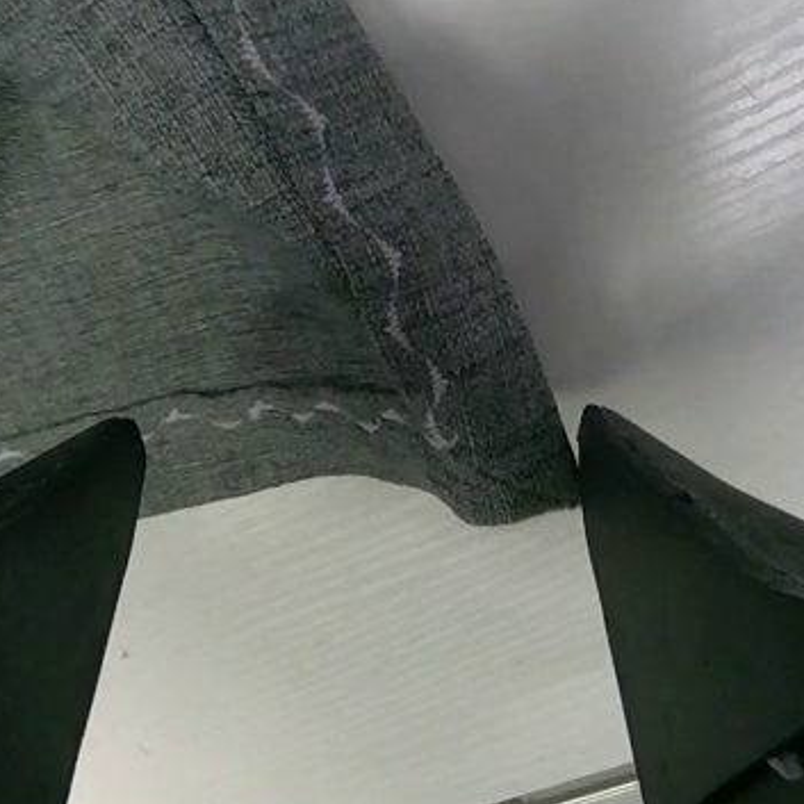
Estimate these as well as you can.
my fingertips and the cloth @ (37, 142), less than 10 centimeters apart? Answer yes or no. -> yes
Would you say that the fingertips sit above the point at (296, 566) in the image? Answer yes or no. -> yes
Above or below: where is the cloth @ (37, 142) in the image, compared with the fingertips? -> above
